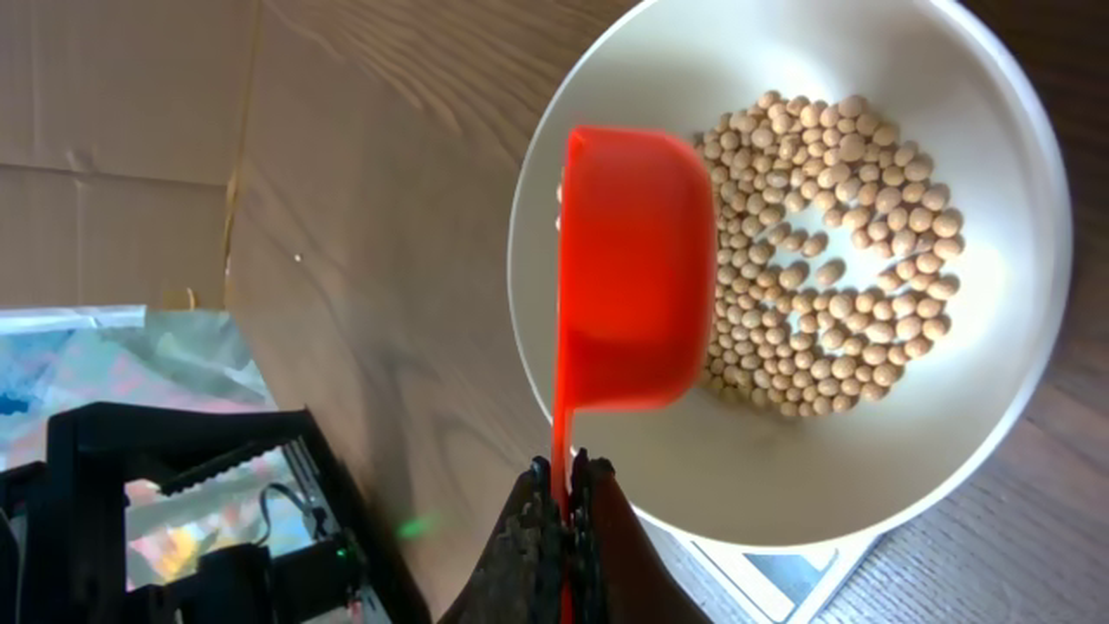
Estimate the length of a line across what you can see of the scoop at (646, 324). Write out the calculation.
True span ~ 2.6 cm
Opposite edges: (558, 321), (707, 327)
Span in the image = sqrt((707 - 558)**2 + (327 - 321)**2) = 149 px
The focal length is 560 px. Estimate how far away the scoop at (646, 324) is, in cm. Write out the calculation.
Depth = focal length * true span / span in the image = 560 * 2.6 / 149 = 9.8 cm
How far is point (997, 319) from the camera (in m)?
0.148
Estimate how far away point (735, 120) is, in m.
0.213
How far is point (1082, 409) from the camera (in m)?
0.181
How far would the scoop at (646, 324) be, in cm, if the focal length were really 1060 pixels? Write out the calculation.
Depth = focal length * true span / span in the image = 1060 * 2.6 / 149 = 18.5 cm
